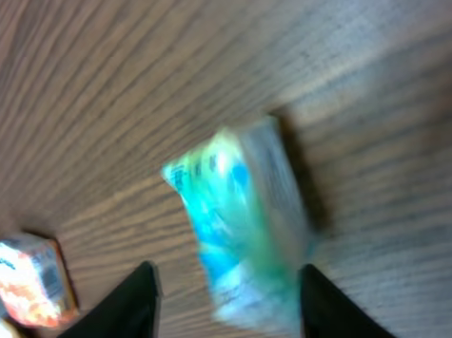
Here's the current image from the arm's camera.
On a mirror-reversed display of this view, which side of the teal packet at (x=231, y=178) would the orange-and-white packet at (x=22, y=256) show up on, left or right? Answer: Right
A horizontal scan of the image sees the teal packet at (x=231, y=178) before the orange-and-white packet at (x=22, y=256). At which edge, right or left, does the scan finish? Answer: Left
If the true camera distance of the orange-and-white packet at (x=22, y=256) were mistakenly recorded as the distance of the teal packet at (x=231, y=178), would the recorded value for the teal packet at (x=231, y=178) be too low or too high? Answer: Too high
